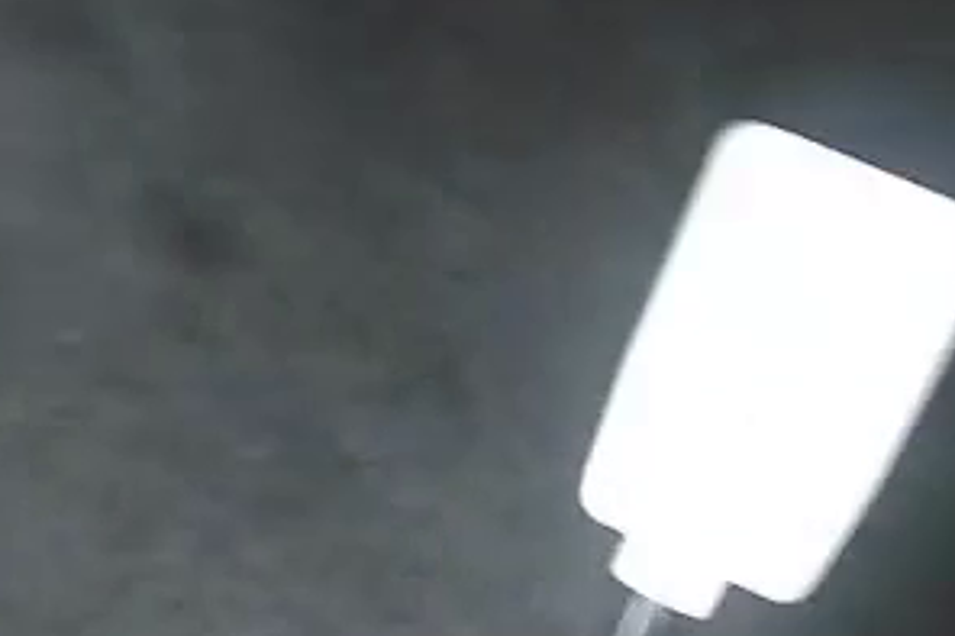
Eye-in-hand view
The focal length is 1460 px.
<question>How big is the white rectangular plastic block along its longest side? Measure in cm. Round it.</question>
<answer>6</answer>
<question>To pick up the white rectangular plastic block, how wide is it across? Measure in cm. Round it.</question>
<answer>4</answer>
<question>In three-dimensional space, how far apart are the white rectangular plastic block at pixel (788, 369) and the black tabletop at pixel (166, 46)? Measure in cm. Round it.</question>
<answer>9</answer>
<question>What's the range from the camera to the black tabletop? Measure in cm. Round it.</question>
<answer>19</answer>
